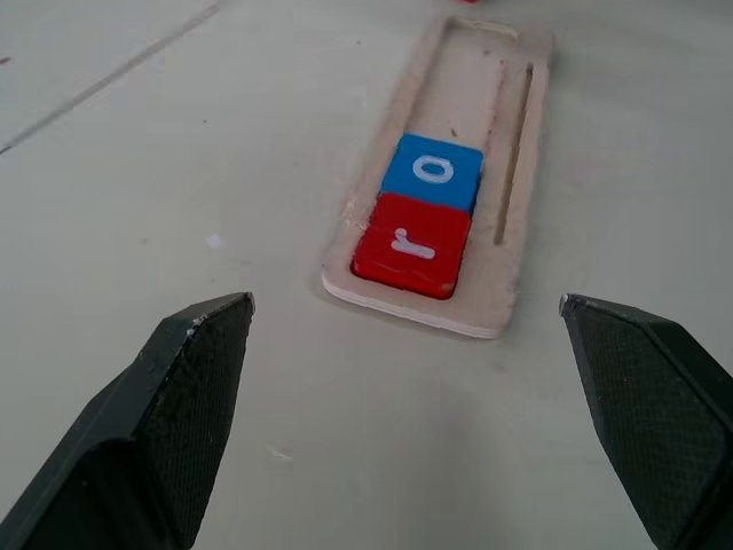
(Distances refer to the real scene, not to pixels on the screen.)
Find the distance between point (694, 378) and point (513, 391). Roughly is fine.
7 cm
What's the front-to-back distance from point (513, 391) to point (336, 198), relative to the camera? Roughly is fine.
4 cm
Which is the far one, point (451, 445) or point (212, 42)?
point (212, 42)
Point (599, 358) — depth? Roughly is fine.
9 cm
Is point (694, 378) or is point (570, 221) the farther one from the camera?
point (570, 221)
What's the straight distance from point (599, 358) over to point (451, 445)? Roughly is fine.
5 cm
